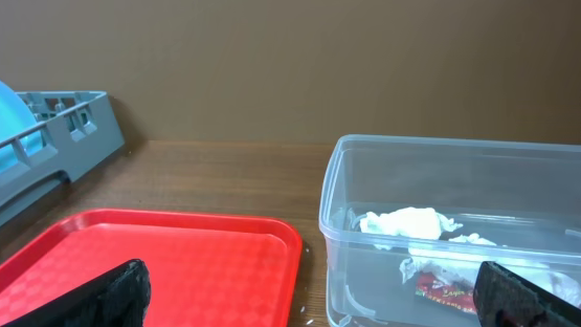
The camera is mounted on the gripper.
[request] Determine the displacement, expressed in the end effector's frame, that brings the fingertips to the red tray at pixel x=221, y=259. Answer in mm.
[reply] 98 millimetres to the left, 183 millimetres down, 209 millimetres forward
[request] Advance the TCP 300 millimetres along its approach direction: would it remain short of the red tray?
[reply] no
